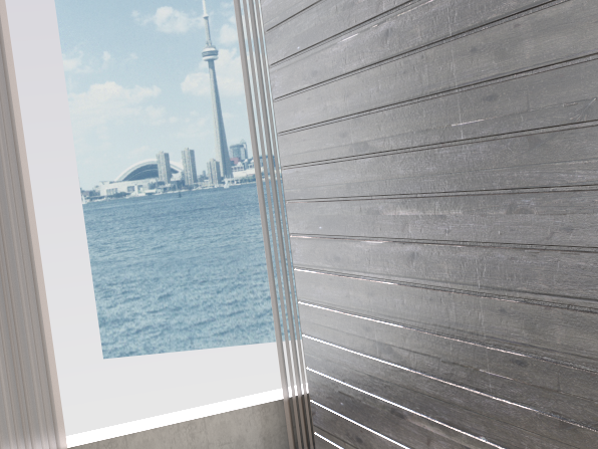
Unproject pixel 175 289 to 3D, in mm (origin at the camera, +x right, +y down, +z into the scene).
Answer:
(-4675, 2463, 33777)

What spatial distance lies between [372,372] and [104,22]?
3248 cm

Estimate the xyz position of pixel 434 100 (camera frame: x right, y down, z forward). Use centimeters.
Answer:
(35, -31, 226)

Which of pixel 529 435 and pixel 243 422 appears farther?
pixel 243 422

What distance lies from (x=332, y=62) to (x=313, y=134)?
30 centimetres

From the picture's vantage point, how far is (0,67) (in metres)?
3.42

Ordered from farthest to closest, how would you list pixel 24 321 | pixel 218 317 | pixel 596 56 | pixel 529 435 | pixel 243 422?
pixel 218 317
pixel 243 422
pixel 24 321
pixel 529 435
pixel 596 56

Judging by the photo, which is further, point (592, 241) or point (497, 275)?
point (497, 275)

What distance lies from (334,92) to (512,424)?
1194 mm

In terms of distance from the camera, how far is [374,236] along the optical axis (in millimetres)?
2685

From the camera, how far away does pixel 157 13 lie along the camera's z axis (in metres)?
33.1

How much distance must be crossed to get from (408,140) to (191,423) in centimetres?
188

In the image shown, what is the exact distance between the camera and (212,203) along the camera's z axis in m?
33.3

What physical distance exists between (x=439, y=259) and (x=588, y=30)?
0.81 m

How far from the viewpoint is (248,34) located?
377cm

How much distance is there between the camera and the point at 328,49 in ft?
9.22

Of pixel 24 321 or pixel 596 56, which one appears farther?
pixel 24 321

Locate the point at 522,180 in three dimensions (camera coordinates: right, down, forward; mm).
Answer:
(496, -98, 1963)

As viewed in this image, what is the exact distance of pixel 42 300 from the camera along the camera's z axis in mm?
3482

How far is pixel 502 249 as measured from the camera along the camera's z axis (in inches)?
81.6

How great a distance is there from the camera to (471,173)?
84.6 inches

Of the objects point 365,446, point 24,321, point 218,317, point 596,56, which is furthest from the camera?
point 218,317

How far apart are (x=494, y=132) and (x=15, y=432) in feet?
7.56
